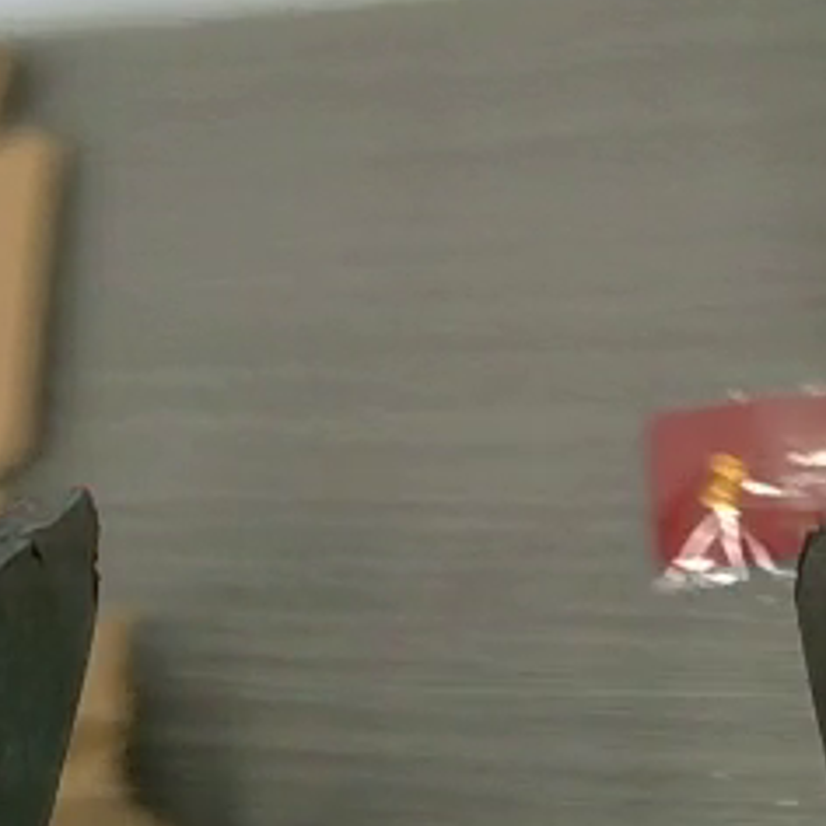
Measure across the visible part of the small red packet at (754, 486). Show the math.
Actual size: about 5.9 cm
Opposite edges: (743, 402), (766, 572)
Apparent size = sqrt((766 - 743)^2 + (572 - 402)^2) = 172 px
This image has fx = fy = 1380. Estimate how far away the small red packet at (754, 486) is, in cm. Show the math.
Depth = focal length * actual size / apparent size = 1380 * 5.9 / 172 = 47.3 cm
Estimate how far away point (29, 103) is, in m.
0.627
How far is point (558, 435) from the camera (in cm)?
48.4
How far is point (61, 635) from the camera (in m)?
0.139
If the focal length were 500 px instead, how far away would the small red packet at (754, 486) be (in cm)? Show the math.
Depth = focal length * actual size / apparent size = 500 * 5.9 / 172 = 17.2 cm
